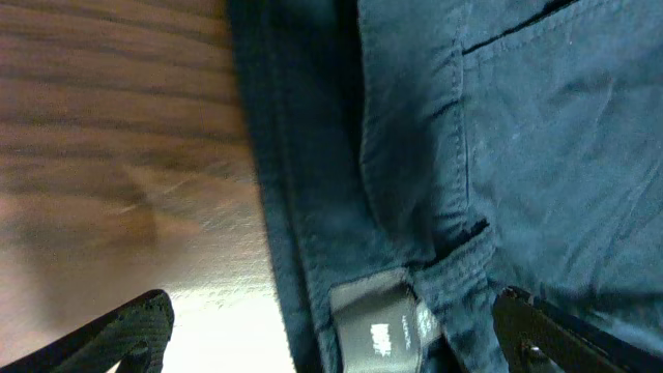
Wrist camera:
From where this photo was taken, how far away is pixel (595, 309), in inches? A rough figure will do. 8 in
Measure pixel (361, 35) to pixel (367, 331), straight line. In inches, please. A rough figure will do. 5 in
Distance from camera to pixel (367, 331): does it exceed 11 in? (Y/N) N
